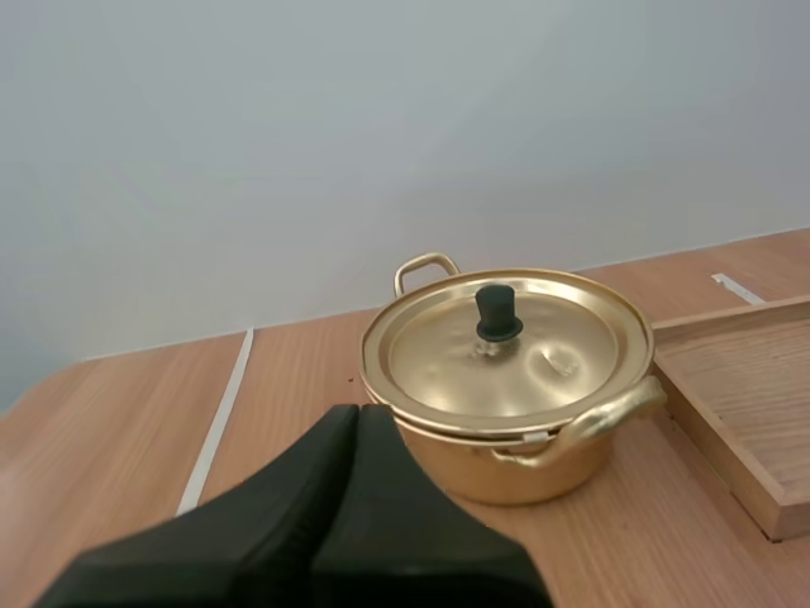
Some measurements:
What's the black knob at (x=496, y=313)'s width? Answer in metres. Close to 0.020 metres.
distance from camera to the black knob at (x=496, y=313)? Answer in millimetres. I'd estimate 277 millimetres.
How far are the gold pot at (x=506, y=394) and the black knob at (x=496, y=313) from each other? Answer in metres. Just about 0.048 metres.
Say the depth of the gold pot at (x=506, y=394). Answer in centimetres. Maybe 25.0 centimetres.
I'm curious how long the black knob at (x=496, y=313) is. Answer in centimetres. around 3.2 centimetres
